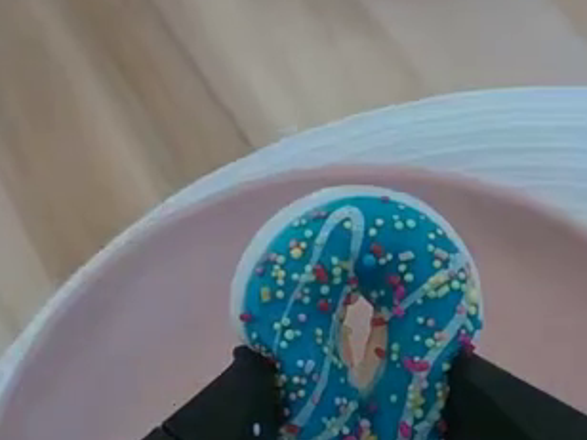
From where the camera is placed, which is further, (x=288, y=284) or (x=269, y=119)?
(x=269, y=119)

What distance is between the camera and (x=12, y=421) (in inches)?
6.19

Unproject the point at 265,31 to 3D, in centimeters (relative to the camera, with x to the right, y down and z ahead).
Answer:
(-0.9, -6.0, 20.4)

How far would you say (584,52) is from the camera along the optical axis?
18.1 cm

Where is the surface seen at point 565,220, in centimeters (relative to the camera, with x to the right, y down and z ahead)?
(6.3, 0.0, 14.2)

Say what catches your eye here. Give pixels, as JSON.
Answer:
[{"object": "blue sprinkled donut", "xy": [359, 338]}]

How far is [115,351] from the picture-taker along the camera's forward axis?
0.543 feet

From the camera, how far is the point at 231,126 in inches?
7.78

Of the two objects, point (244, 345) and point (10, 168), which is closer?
point (244, 345)

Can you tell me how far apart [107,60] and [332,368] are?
0.511 feet

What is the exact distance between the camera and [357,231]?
10.1cm

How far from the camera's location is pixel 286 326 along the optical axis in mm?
99

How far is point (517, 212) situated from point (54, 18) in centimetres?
17.2

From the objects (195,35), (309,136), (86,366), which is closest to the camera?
(86,366)

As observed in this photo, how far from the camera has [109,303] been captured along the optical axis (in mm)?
163

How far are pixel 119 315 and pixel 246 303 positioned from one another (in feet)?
0.247

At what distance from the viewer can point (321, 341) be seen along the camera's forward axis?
0.099 m

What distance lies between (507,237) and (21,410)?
13.2 cm
